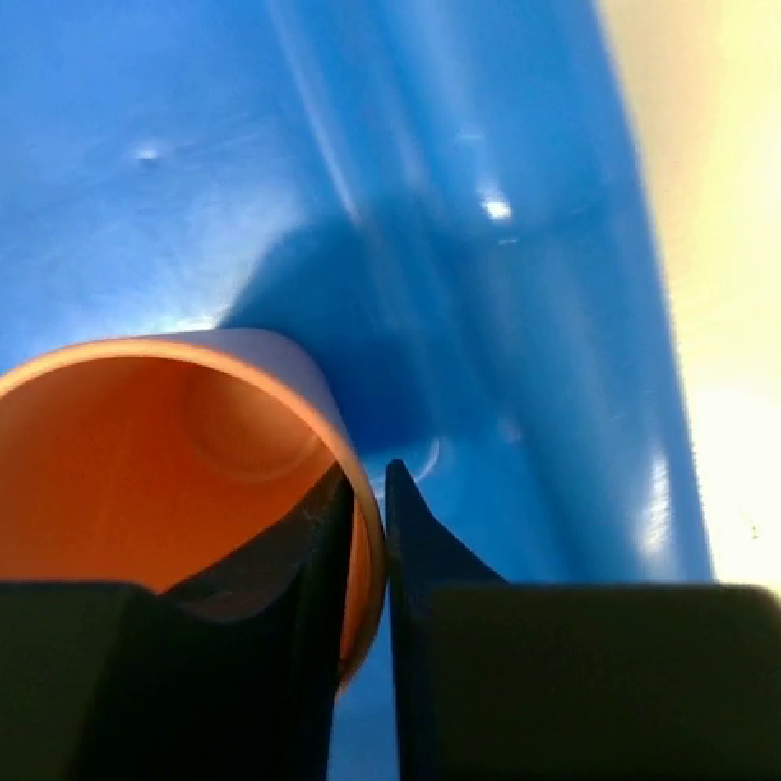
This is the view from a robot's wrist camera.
In the gripper's forward direction, the gap from the tips to the cup near (129, 459) measures 25 mm.
Compared with the jaws, the cup near (129, 459) is off to the left.
